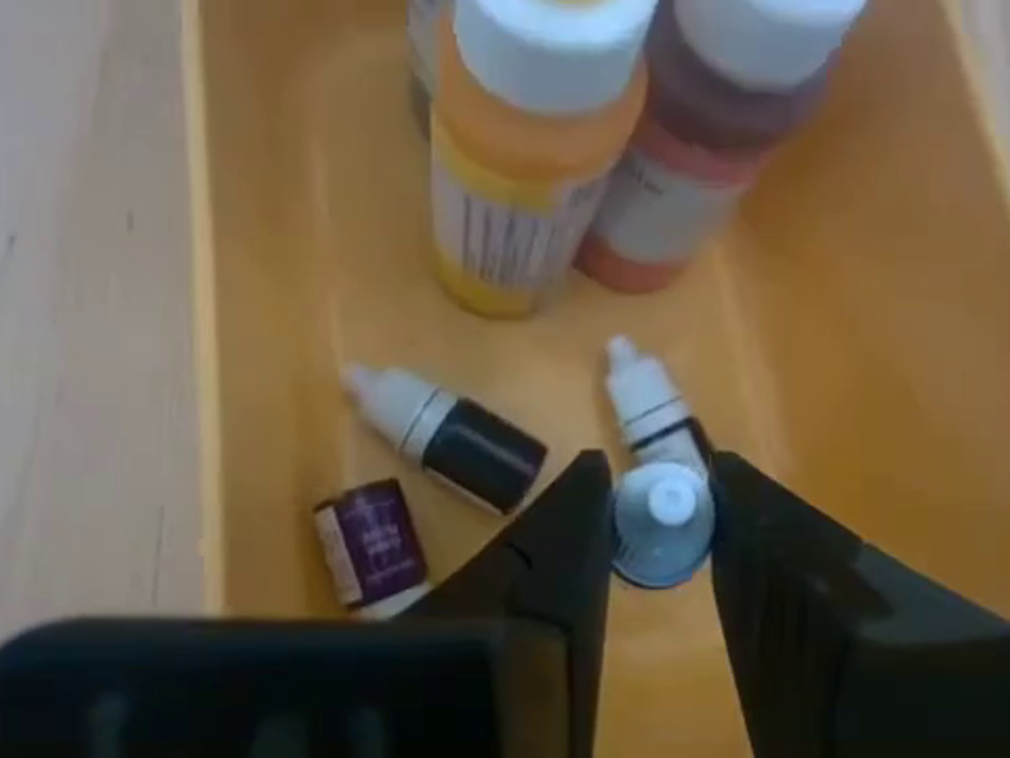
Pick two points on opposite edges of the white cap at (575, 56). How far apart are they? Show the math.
Real size ≈ 2.5 cm
Endpoints: (461, 56), (638, 56)
Size in the image = 638 − 461 = 177 px
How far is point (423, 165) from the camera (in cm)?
17.7
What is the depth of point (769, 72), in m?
0.103
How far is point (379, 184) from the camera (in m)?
0.175
